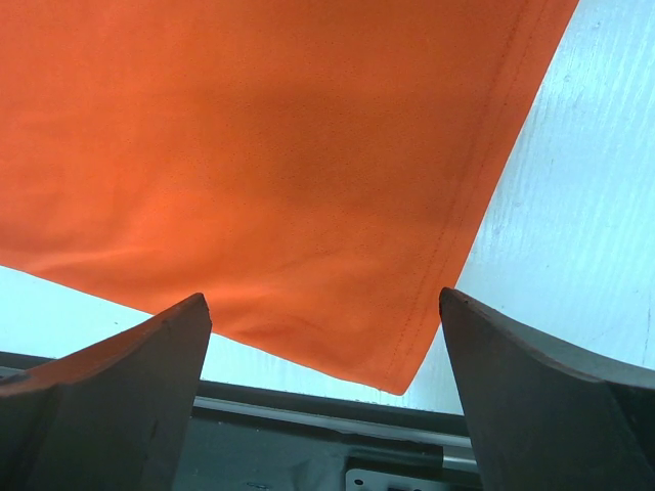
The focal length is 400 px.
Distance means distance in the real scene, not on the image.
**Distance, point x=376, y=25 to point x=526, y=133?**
around 7.6 cm

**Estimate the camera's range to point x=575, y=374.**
around 7.0 cm

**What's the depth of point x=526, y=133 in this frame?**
around 16.5 cm

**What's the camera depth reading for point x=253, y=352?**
around 24.9 cm

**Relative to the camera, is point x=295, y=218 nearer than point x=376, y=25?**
no

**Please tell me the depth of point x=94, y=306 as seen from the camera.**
around 25.9 cm

